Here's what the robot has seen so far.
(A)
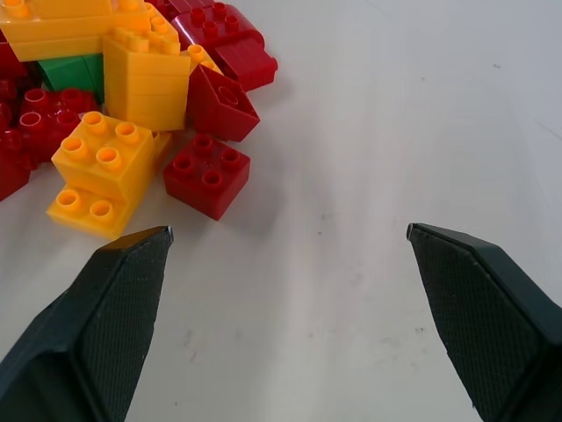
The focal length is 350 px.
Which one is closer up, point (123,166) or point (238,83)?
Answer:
Point (123,166)
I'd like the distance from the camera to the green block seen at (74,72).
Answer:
About 14.4 centimetres
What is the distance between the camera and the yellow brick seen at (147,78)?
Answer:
About 13.7 centimetres
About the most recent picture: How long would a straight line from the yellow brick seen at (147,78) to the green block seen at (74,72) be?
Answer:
About 3.4 centimetres
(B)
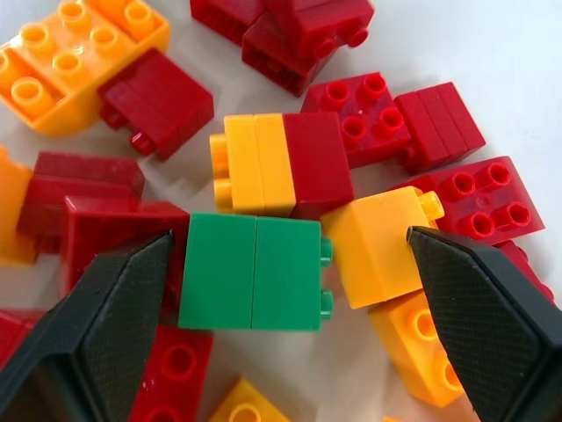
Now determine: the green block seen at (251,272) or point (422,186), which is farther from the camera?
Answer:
Point (422,186)
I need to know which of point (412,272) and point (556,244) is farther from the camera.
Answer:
Point (556,244)
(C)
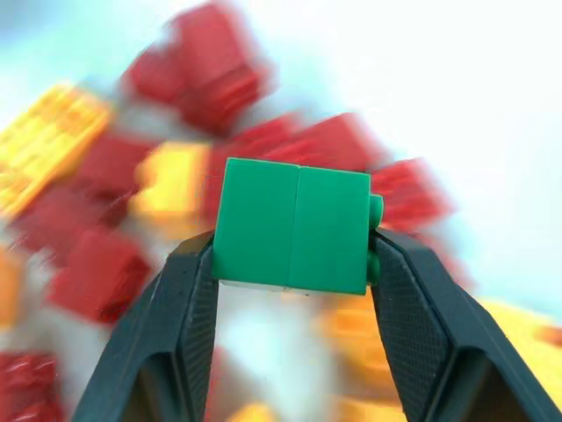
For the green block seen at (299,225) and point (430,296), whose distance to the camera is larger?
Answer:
The green block seen at (299,225)
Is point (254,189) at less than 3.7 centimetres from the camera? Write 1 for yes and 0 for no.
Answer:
0
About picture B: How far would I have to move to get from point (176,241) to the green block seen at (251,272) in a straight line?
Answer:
About 2.4 centimetres
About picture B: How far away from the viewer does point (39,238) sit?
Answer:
About 10.6 centimetres
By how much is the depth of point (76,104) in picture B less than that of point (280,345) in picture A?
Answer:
2.6 centimetres
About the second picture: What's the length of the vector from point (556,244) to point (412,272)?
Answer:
About 7.7 centimetres
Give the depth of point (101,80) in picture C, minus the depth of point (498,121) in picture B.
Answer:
2.5 centimetres
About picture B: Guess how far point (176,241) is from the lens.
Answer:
About 10.0 centimetres
